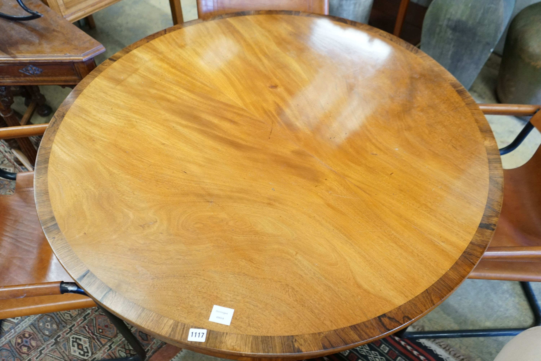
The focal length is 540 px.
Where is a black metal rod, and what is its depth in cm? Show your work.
Pixel: (462, 333)
Edge pixels: (401, 336), (525, 329)
Size in pixels = sqrt((525 - 401)^2 + (336 - 329)^2) = 124 px
Actual size ≈ 43.0 cm
Depth = focal length * actual size / size in pixels = 540 * 43.0 / 124 = 187.3 cm
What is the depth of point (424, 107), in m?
1.631
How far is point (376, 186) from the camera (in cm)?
144.9
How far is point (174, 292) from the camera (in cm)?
127.7
